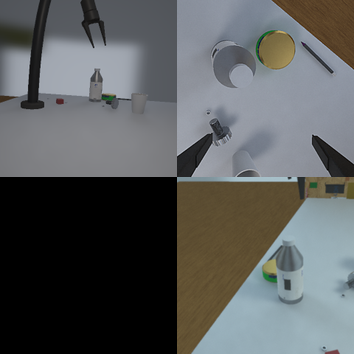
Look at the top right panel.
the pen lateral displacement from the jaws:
right: 14.0cm
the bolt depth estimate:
40.7cm
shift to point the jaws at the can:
right: 2.8cm, then up: 8.1cm
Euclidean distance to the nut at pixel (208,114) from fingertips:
31.0cm
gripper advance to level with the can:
26.3cm
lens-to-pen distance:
46.1cm
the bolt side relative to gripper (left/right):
left
